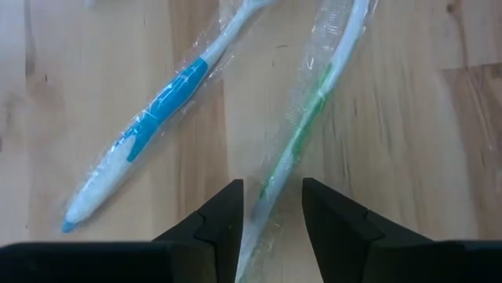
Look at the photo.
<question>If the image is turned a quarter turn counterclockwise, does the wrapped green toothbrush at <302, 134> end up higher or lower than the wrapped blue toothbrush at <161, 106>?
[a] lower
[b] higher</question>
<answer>b</answer>
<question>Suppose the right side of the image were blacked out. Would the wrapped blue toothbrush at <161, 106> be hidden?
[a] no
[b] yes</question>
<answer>a</answer>
